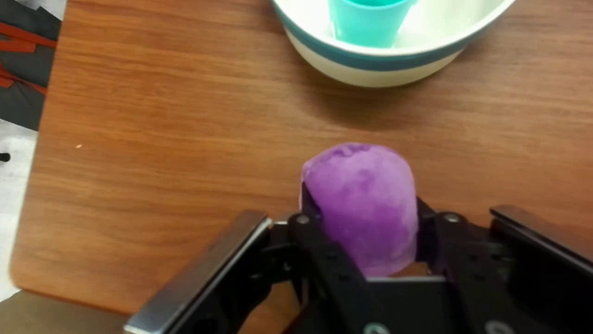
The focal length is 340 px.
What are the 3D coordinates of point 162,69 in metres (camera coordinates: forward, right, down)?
(0.231, -0.091, -0.066)

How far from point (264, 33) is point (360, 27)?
8.2 centimetres

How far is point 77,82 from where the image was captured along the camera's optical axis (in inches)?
9.39

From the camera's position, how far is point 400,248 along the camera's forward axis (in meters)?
0.128

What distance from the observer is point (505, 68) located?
201 millimetres

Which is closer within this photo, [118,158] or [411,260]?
[411,260]

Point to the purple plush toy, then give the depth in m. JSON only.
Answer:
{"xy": [366, 204], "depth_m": 0.141}

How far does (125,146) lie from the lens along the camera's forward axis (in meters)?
0.230

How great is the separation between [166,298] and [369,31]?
0.145m

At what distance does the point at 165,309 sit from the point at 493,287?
0.081 metres

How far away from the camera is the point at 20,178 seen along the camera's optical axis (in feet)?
3.559

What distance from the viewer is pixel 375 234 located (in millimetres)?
134

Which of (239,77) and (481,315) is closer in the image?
(481,315)

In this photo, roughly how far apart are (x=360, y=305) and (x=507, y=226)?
71 mm

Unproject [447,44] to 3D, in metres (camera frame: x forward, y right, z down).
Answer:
(0.150, 0.066, -0.054)

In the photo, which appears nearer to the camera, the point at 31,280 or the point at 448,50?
the point at 448,50

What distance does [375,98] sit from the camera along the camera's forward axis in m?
0.211

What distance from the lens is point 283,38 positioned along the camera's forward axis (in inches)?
8.73
